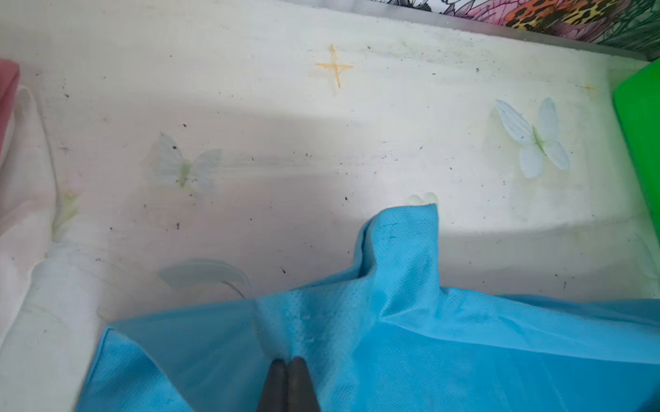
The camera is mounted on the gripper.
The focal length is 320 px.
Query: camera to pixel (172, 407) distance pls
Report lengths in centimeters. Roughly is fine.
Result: Approximately 17 centimetres.
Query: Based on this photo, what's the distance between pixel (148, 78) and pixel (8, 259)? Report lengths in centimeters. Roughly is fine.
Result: Approximately 12 centimetres.
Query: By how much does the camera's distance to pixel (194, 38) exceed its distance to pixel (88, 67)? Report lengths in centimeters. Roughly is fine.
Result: Approximately 4 centimetres.
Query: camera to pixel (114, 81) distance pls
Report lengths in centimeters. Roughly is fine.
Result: Approximately 18 centimetres.
